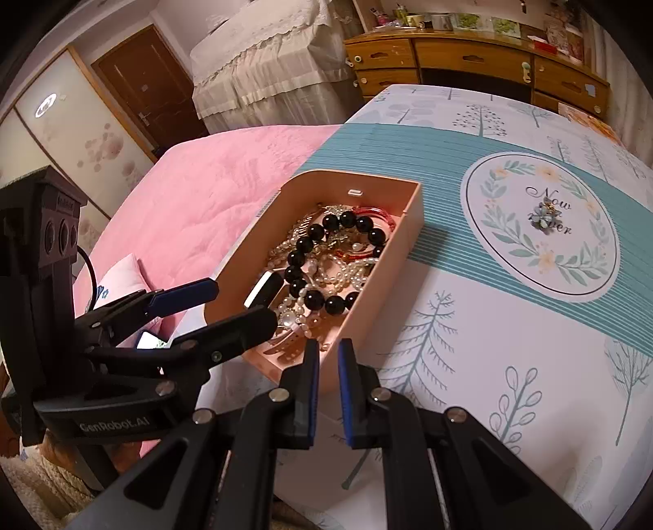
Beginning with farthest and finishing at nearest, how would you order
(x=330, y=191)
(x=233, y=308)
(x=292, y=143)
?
(x=292, y=143) > (x=330, y=191) > (x=233, y=308)

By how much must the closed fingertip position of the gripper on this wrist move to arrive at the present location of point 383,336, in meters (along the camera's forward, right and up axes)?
(0.051, 0.041, -0.005)

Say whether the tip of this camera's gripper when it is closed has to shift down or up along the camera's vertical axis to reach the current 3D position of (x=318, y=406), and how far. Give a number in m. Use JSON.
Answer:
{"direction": "down", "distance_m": 0.056}

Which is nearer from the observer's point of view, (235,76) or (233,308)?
(233,308)

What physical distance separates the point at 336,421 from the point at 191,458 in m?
0.132

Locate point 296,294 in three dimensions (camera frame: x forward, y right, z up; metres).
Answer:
(0.187, -0.023, -0.010)

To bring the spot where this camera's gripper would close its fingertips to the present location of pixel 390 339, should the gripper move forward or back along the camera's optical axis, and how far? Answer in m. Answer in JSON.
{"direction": "forward", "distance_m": 0.048}

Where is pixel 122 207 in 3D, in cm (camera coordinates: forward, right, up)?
(122.6, -140.1, 50.2)

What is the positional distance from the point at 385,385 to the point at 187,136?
3431 millimetres

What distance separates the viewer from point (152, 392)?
6.4 cm

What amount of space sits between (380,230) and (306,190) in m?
0.099

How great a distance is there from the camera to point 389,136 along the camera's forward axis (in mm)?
306

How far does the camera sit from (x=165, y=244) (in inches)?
25.29

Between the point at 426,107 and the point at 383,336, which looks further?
the point at 426,107

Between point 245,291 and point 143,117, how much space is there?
127.36 inches

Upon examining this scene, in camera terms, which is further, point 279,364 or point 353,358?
point 279,364

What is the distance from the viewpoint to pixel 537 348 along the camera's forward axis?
0.426 ft

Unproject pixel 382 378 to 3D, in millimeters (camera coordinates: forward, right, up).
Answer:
(165, 39, -69)

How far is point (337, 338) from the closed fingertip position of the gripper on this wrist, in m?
0.014

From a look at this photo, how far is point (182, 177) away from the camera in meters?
0.884

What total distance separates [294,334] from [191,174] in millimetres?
972

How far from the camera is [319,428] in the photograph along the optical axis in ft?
0.527

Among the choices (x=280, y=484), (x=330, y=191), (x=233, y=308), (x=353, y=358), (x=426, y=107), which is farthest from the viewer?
(x=426, y=107)

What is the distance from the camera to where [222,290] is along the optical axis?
213 mm

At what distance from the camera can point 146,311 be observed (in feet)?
0.465

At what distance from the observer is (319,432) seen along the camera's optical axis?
0.158 m

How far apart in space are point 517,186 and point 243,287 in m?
0.308
